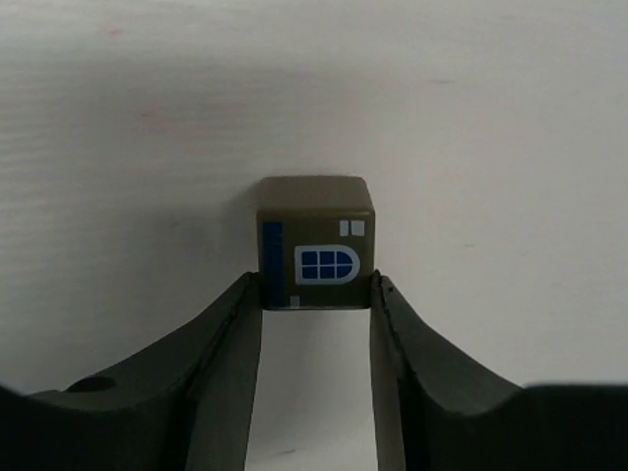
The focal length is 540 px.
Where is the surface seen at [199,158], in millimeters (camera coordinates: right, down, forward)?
(-31, -21, 150)

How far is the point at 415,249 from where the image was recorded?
0.18 metres

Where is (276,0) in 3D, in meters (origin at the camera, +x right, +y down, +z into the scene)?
(-0.010, -0.063, 0.143)

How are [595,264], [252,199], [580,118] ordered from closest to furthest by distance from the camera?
[252,199] < [580,118] < [595,264]

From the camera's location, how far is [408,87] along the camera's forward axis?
0.16 meters

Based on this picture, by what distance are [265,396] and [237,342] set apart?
0.267 feet

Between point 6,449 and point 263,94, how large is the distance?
12.2 centimetres

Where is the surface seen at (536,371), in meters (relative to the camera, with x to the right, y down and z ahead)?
(0.095, 0.058, 0.226)

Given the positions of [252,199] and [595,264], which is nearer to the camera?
[252,199]

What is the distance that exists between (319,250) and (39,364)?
0.289ft

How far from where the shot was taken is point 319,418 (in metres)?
0.20

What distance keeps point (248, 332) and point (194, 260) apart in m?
0.04

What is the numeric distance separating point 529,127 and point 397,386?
13.0cm

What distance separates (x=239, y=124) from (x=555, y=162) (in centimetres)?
11.6

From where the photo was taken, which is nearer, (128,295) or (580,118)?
(128,295)

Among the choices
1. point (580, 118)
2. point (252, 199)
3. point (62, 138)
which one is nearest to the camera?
point (62, 138)

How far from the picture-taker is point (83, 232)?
147 millimetres

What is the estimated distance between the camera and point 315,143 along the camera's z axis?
0.525ft

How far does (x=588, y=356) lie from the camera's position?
0.23 metres

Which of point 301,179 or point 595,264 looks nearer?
point 301,179

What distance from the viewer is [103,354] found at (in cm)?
16.1

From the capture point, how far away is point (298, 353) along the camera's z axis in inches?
7.21

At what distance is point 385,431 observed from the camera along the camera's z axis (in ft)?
0.36
